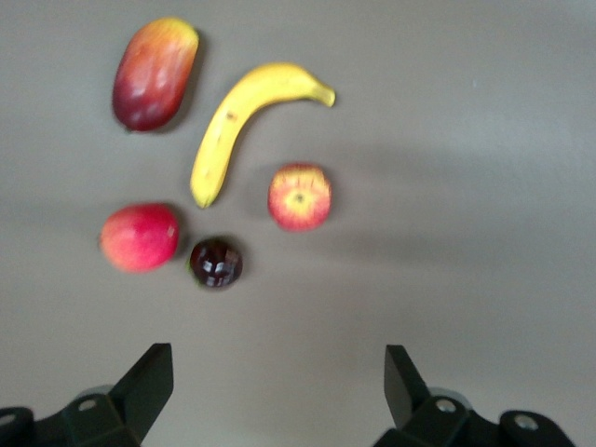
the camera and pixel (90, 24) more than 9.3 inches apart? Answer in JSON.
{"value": true}
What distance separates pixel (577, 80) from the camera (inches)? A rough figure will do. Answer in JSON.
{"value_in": 16}
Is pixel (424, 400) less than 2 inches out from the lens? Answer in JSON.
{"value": false}
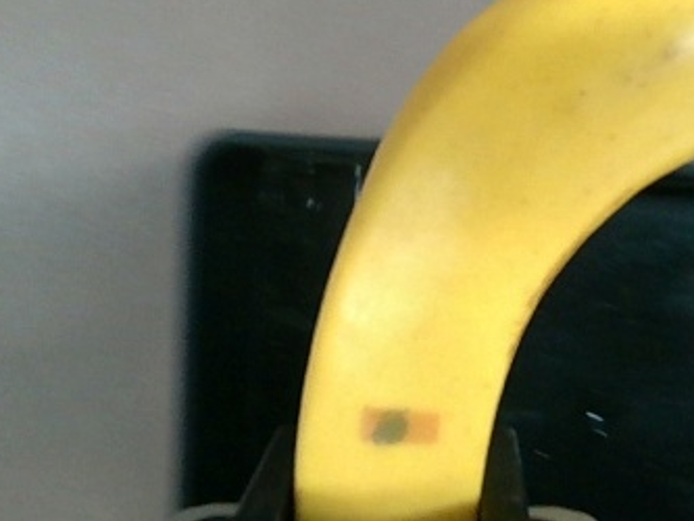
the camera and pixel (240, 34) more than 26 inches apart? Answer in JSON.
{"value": false}
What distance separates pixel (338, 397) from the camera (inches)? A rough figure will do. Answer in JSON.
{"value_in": 5}
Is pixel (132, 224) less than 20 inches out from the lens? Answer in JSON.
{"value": true}
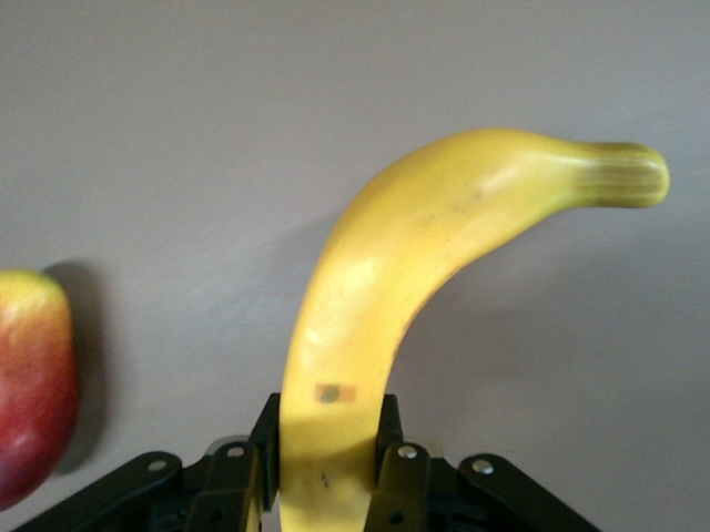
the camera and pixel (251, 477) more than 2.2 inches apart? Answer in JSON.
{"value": true}
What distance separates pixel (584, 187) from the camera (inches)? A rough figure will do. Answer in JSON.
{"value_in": 5}
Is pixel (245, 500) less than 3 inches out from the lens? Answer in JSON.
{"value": false}
